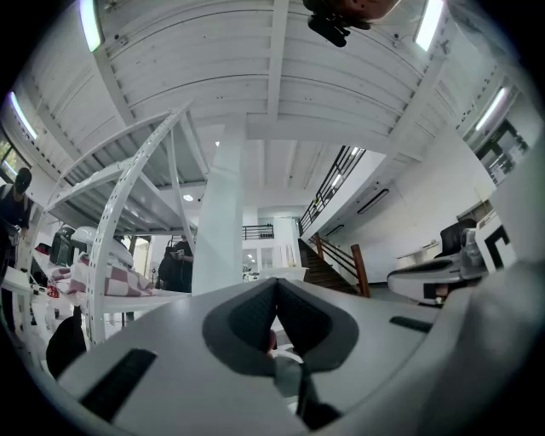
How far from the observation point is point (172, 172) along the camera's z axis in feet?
1.55

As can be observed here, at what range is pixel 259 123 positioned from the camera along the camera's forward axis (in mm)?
1325

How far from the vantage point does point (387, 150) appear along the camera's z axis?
1.62 m

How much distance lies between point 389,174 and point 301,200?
166.51 inches

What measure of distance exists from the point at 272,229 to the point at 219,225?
5.62m

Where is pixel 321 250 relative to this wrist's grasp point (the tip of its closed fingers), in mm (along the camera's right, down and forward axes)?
(1665, 1153, 4280)

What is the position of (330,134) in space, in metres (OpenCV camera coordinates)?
(0.759, -1.132, 1.486)

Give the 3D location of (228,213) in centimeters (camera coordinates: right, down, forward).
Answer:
(-25.9, -2.2, 69.5)

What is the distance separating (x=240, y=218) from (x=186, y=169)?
56.3 centimetres

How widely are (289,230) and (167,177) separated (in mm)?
2444

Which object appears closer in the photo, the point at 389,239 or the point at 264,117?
the point at 264,117

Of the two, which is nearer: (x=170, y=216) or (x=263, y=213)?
(x=170, y=216)

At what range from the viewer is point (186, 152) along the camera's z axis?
0.68 metres

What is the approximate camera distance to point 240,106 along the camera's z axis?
47.92 inches

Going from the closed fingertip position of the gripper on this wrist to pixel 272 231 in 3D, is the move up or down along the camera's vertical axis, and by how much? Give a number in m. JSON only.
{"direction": "down", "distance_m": 0.626}

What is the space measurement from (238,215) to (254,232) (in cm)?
549.1

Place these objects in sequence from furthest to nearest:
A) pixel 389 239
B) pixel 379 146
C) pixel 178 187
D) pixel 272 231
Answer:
1. pixel 272 231
2. pixel 389 239
3. pixel 379 146
4. pixel 178 187

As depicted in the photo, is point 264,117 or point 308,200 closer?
point 264,117

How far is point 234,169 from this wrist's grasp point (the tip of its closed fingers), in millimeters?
889

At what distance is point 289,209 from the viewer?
6.74 metres

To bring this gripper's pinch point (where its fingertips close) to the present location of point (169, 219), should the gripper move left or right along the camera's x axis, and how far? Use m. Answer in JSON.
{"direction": "left", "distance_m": 0.626}

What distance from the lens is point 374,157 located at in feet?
6.38

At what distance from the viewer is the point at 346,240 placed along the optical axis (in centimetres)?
477.7

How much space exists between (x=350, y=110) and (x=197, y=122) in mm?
2029

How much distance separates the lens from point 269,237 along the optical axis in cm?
611.1

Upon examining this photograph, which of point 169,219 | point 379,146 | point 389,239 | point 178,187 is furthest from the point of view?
point 389,239

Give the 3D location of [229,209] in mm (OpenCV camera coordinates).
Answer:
(-259, -47, 708)
